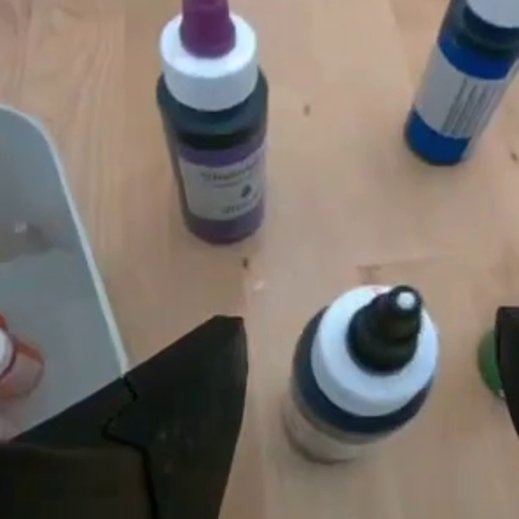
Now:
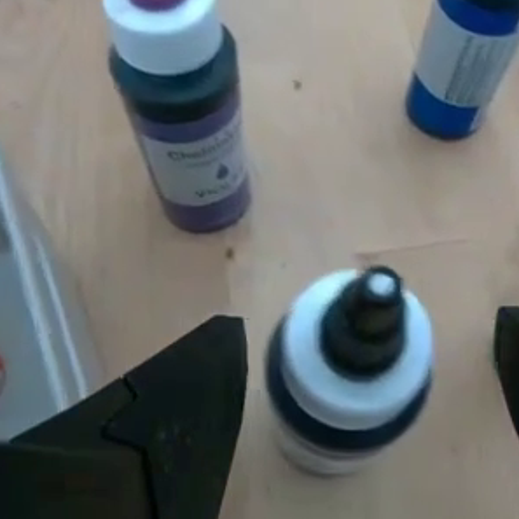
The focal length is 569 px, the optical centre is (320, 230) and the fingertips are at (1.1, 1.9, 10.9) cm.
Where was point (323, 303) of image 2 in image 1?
[353, 312]
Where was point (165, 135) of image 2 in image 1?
[200, 159]
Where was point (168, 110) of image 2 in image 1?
[205, 139]
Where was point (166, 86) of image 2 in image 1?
[206, 119]
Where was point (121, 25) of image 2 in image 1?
[173, 67]
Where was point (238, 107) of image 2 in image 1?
[265, 137]
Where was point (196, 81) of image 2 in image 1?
[232, 116]
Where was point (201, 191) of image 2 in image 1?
[226, 207]
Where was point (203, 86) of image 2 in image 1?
[237, 120]
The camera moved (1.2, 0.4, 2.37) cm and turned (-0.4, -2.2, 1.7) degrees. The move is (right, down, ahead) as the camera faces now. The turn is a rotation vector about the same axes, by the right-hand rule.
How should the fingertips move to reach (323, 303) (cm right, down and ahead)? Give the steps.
In image 1: (353, 312)
Lens distortion: small
With the camera's turn undone = (353, 312) rotated by (0.4, 2.2, -1.7) degrees = (377, 307)
Shift in x = 377 - 323 = 54 px
Pixels from centre = 377 - 320 = 57 px
Depth = (focal length · move right - pixels from centre · move ahead) / shift = (569 · 1.2 - 57 · 2.37) / 54 = (682.8 - 135.09) / 54 = 547.71 / 54 = 10.1 cm
Right of the camera = (x - centre x) · depth / focal length = (323 - 320) · 10.1 / 569 = 0.1 cm
Down from the camera = (y - centre y) · depth / focal length = (303 - 230) · 10.1 / 569 = 1.3 cm
Offset = (right, down, depth) - fingertips = (0.1, 1.3, 10.1) - (1.1, 1.9, 10.9) = (-1.0, -0.6, -0.8) cm
If I closed now, would that point be between the fingertips? yes
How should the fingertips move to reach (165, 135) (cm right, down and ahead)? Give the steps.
In image 1: (200, 159)
Lens distortion: small
With the camera's turn undone = (200, 159) rotated by (0.4, 2.2, -1.7) degrees = (220, 159)
Shift in x = 220 - 165 = 55 px
Pixels from centre = 220 - 320 = -100 px
Depth = (focal length · move right - pixels from centre · move ahead) / shift = (569 · 1.2 - (-100) · 2.37) / 55 = (682.8 - (-237)) / 55 = 919.8 / 55 = 16.7 cm
Right of the camera = (x - centre x) · depth / focal length = (165 - 320) · 16.7 / 569 = -4.5 cm
Down from the camera = (y - centre y) · depth / focal length = (135 - 230) · 16.7 / 569 = -2.8 cm
Offset = (right, down, depth) - fingertips = (-4.5, -2.8, 16.7) - (1.1, 1.9, 10.9) = (-5.6, -4.7, 5.8) cm
If I closed now, would that point be between the fingertips? no
